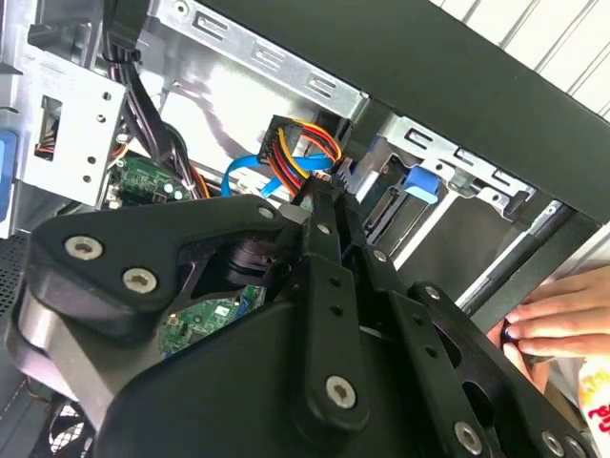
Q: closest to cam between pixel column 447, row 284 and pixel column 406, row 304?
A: Pixel column 406, row 304
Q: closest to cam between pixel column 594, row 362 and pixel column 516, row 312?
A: Pixel column 516, row 312
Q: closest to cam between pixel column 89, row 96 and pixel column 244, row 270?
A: Pixel column 244, row 270
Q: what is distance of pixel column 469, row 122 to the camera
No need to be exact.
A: 0.15 m
